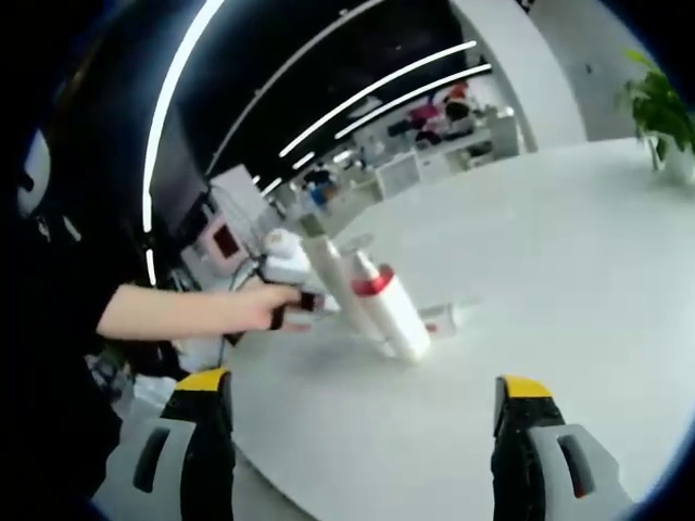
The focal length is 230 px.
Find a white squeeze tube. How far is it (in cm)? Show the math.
Location: (380, 290)
Endpoints: (369, 316), (406, 293)
Span in pixels = √((406 - 369)² + (316 - 293)²) = 44 px
True span ≈ 4.6 cm
Distance from the camera = focal length · true span / span in pixels = 230 · 4.6 / 44 = 24.0 cm
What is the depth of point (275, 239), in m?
0.306
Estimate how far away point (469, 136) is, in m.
2.299
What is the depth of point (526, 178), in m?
0.524
